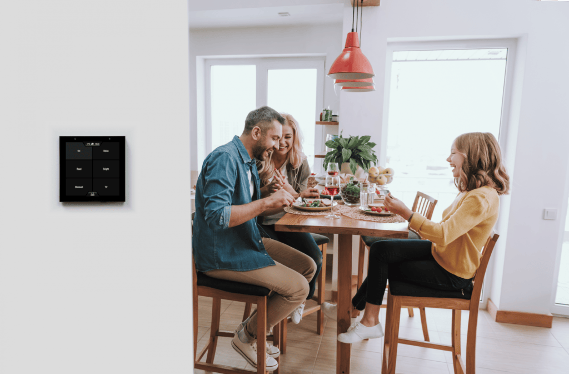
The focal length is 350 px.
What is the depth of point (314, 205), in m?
1.787
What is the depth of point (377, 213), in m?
1.726
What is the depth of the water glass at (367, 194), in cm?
187.6
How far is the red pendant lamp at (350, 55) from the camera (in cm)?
205.9
